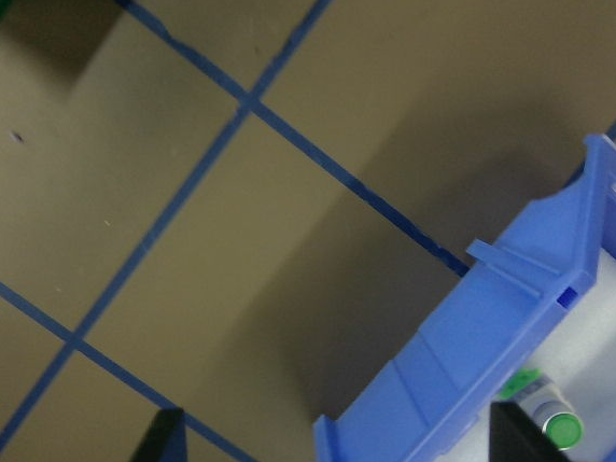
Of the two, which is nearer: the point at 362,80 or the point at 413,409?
the point at 413,409

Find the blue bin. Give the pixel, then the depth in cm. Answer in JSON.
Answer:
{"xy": [489, 339], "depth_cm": 30.1}

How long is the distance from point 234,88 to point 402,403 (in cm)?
25.8

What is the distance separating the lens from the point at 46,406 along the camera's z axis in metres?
0.413

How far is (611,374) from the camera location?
0.408 m

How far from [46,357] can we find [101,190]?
0.148 metres

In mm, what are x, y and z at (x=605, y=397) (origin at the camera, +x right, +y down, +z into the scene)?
(244, 137, 411)

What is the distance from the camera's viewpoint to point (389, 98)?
0.382 meters

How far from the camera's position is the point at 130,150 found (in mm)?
382

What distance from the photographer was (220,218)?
1.288 feet

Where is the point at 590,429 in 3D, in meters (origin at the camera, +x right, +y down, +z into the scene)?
(0.234, 0.164, 0.416)

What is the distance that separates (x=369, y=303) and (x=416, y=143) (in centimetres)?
13.2

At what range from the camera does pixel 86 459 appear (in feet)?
1.385

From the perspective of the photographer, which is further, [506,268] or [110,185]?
[110,185]

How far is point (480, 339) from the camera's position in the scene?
31.0 centimetres

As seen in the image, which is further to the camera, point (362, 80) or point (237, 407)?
point (237, 407)

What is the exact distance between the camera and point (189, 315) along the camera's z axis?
15.93 inches

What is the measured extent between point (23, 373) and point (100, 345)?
0.070 m
